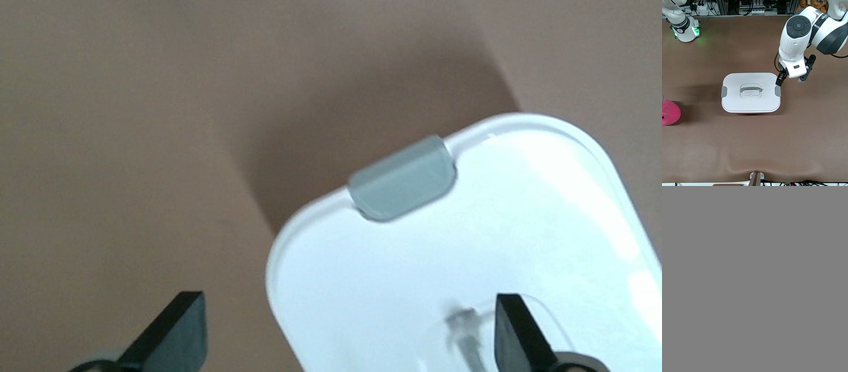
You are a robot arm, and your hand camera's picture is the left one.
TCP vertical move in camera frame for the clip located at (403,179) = up
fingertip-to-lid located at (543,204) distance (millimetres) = 176
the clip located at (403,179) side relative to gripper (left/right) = right
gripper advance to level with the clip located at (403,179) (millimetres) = 136
